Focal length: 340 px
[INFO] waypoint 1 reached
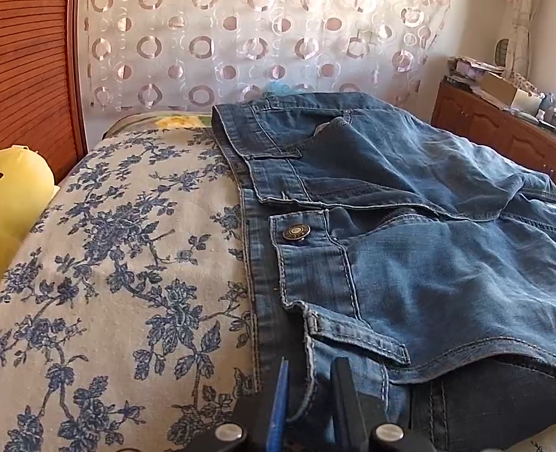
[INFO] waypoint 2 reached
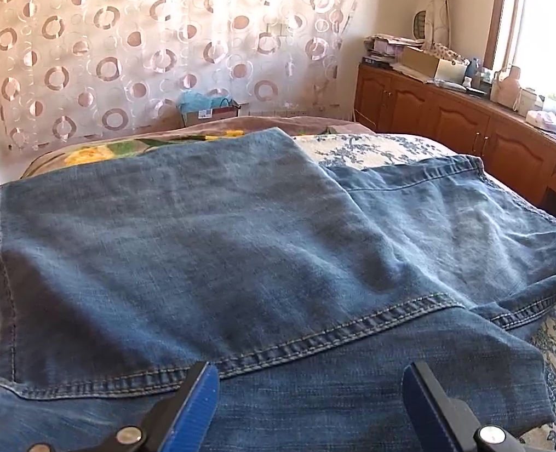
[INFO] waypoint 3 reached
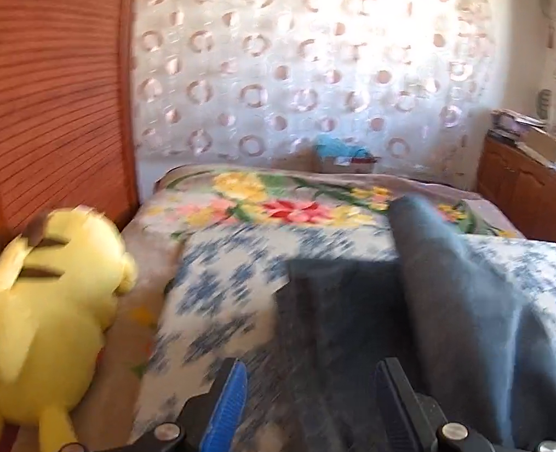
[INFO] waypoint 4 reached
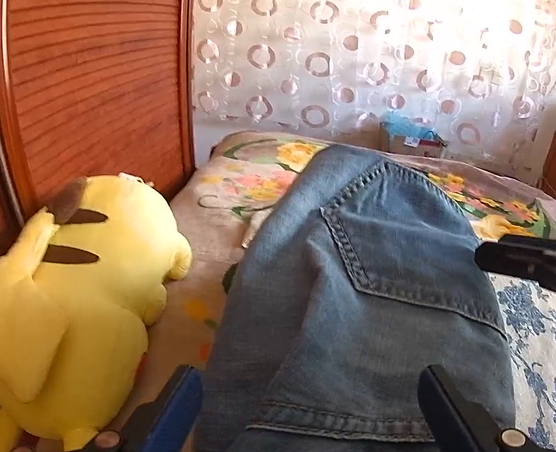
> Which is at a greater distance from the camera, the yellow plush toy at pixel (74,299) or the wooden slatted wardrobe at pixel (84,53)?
the wooden slatted wardrobe
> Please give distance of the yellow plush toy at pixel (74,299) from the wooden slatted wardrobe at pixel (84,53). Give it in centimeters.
46.8 cm
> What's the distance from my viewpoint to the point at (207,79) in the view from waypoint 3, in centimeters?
185.3 cm
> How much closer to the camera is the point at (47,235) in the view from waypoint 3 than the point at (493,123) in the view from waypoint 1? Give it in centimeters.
109.0 cm
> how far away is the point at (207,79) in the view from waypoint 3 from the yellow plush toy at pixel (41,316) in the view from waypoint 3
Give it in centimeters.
177.6 cm
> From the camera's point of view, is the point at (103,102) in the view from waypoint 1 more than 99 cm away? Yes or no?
yes
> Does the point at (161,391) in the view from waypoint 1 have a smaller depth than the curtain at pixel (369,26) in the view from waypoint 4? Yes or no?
yes
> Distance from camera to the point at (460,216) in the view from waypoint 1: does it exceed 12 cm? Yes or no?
yes
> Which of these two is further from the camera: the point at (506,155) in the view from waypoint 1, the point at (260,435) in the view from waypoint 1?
the point at (506,155) in the view from waypoint 1
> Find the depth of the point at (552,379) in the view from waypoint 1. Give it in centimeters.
10.0 cm
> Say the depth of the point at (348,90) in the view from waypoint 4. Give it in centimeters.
177.8 cm
